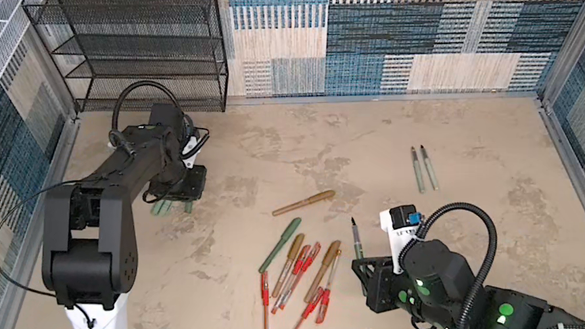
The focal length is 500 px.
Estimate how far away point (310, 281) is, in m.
0.925
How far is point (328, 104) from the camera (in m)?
1.236
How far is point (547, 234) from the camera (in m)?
0.990
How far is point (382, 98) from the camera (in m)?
1.264
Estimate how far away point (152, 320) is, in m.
0.890
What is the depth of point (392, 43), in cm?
114.5
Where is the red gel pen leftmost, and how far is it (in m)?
(264, 285), 0.921 m
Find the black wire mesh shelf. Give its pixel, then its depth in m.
(165, 23), 1.102 m
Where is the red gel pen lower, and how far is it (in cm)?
(311, 307), 89.4 cm
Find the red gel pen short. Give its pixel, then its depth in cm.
(325, 294), 90.9 cm
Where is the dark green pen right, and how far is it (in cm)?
(292, 226), 99.4 cm
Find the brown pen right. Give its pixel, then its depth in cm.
(334, 247), 96.7 cm
